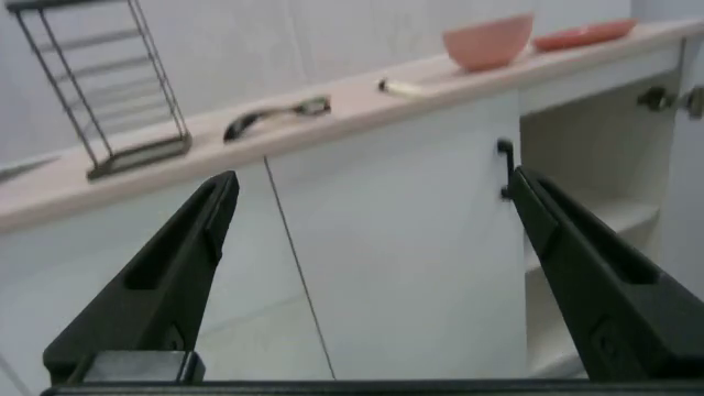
the spot at (21, 232) / the spot at (264, 142) distance (mm): 297
straight-line distance the spot at (270, 325) to the spot at (516, 35) (mm): 593
camera range to the spot at (527, 136) (mm): 1056
